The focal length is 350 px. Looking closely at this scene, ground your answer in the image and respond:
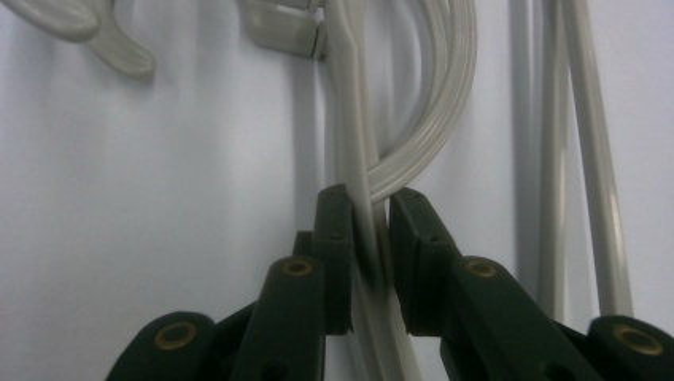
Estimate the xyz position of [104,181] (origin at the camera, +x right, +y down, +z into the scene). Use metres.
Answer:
(-0.074, -0.003, 0.109)

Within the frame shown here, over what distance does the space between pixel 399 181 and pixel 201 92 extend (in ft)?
0.247

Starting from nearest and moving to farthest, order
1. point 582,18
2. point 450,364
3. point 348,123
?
point 450,364, point 348,123, point 582,18

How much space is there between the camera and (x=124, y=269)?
4.20 inches

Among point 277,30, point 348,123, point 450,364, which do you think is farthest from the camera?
point 277,30

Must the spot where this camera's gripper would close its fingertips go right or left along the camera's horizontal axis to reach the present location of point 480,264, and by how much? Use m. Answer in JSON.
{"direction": "right", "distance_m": 0.020}

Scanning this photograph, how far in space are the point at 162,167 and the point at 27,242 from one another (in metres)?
0.043

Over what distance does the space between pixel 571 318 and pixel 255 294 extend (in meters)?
0.117

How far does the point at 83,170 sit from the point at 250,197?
52 millimetres

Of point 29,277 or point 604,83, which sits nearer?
point 29,277

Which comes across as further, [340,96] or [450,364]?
[340,96]

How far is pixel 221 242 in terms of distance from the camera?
0.114 meters

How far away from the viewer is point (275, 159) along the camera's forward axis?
122 millimetres

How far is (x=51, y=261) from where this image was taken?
0.103m

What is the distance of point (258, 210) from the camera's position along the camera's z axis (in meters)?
0.118

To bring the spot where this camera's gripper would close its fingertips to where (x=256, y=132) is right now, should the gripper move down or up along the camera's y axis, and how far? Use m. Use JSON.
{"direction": "up", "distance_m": 0.027}

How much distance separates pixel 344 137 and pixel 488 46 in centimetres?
9.4

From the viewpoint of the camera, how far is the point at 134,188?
11.1 cm

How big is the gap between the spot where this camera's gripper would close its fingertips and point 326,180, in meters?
0.020

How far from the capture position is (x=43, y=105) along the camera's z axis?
0.109 m

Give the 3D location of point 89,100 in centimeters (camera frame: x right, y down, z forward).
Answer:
(-8.0, -2.9, 11.2)

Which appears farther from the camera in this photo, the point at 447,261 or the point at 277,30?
the point at 277,30

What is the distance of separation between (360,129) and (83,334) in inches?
3.99

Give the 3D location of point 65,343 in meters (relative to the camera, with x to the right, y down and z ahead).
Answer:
(-0.079, 0.045, 0.100)

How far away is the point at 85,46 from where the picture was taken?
0.374 ft

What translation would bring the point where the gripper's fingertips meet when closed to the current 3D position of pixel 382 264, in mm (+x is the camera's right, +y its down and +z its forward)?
(4, 13, -19)

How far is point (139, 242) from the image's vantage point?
0.357ft
